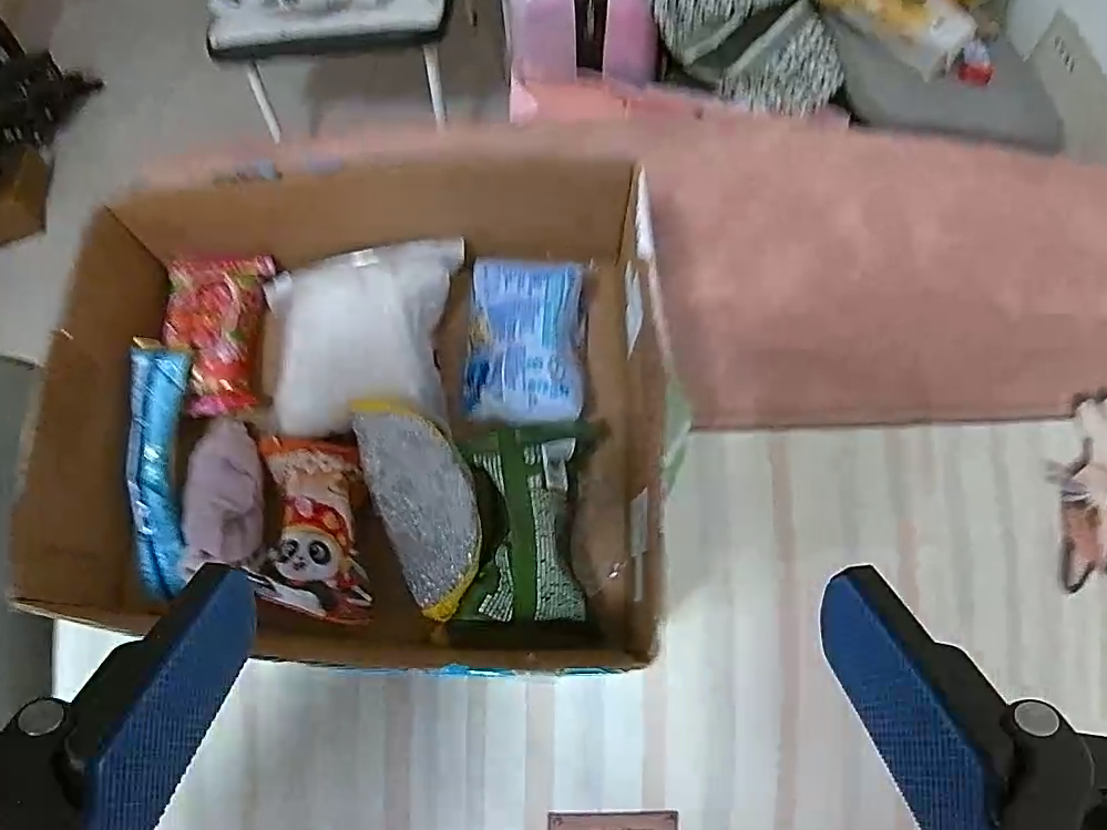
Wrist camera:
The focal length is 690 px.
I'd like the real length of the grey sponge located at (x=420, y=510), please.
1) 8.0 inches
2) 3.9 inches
2)
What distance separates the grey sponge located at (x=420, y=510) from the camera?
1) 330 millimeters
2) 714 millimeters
1)
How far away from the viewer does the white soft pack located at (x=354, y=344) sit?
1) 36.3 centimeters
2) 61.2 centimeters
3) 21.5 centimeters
1)
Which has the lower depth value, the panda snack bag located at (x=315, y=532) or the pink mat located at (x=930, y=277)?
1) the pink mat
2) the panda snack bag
2)
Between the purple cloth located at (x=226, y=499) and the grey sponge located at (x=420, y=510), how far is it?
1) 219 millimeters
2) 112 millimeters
2)
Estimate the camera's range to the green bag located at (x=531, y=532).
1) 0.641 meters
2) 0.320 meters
2)
